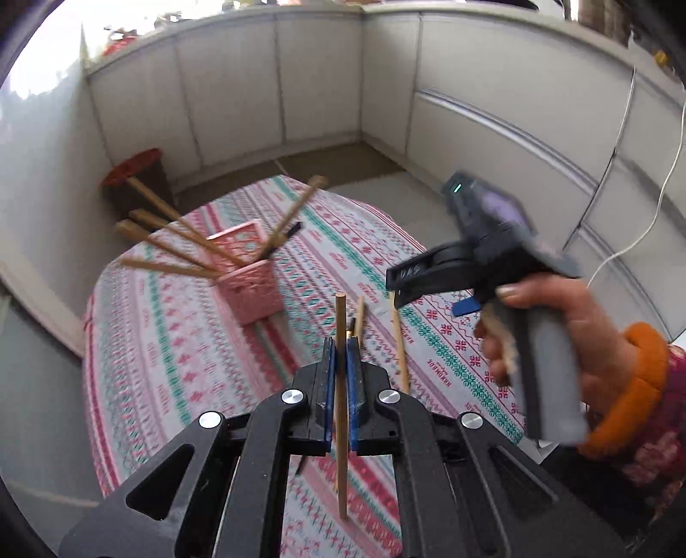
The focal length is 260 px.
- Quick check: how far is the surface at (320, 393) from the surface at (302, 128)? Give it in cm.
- 127.8 cm
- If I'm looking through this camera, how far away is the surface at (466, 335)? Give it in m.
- 0.314 m
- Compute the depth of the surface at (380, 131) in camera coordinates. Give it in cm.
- 108.7 cm
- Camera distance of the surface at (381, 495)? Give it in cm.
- 19.7 cm
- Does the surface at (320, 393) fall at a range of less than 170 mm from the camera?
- yes
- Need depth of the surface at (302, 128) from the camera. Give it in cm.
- 109.7 cm
